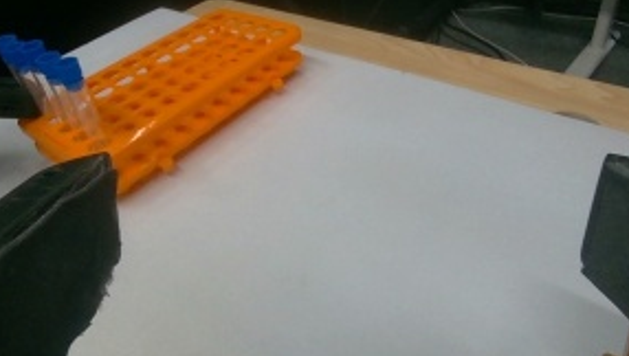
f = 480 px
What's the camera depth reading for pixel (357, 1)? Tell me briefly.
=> About 1.661m from the camera.
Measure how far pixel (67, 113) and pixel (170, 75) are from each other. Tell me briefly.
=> The distance is about 0.097m.
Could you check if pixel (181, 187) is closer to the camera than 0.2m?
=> No
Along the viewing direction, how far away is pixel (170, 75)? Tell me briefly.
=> It's roughly 0.412m from the lens.
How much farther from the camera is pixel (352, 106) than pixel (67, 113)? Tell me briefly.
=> Close to 0.085m.
